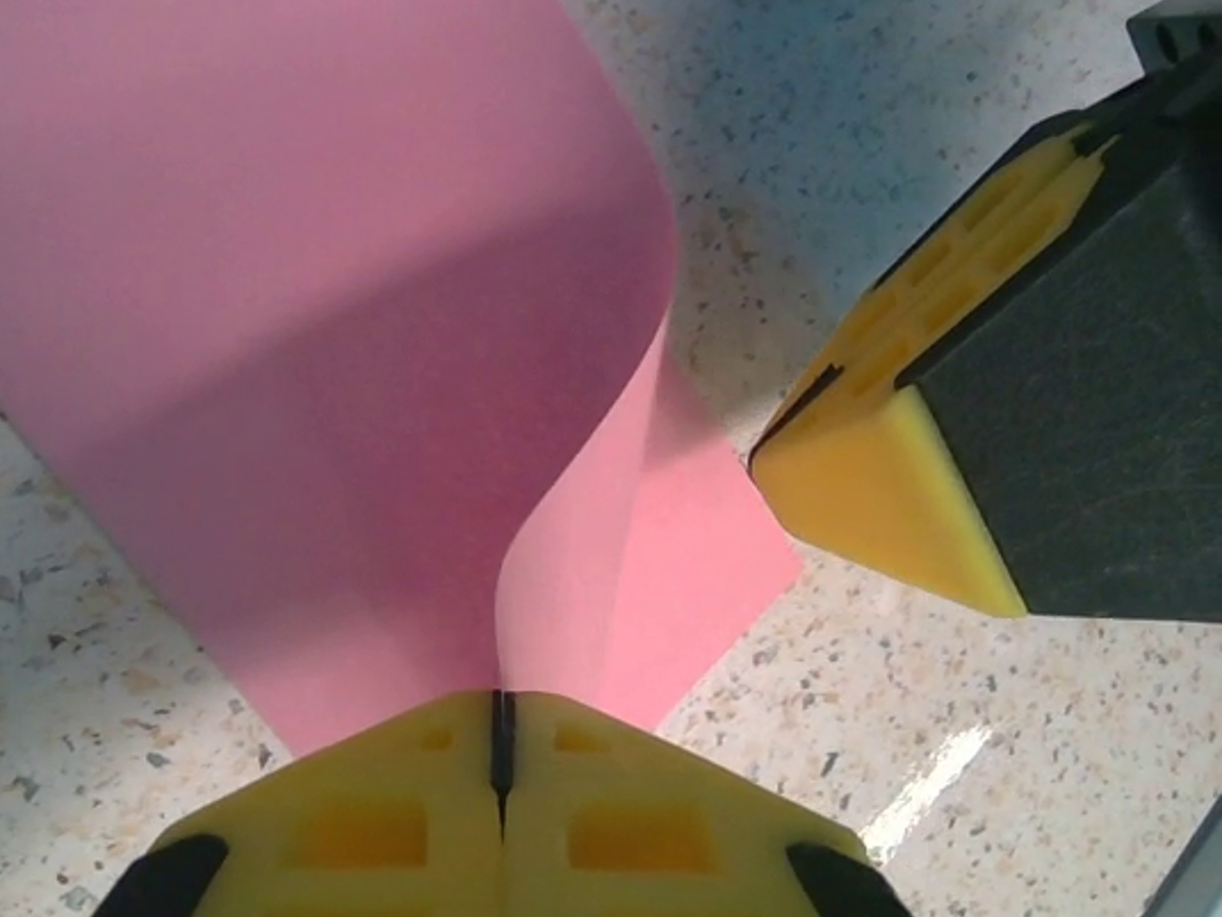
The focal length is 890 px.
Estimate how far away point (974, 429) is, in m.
0.106
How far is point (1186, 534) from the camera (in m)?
0.102
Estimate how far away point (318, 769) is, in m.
0.072
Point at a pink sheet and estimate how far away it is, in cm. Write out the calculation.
Location: (251, 167)
Edges: (36, 447), (557, 4)
Span in pixels = √((557 - 36)² + (447 - 4)²) = 684 px
Real span ≈ 11.4 cm
Depth = focal length × real span / span in pixels = 890 × 11.4 / 684 = 14.8 cm
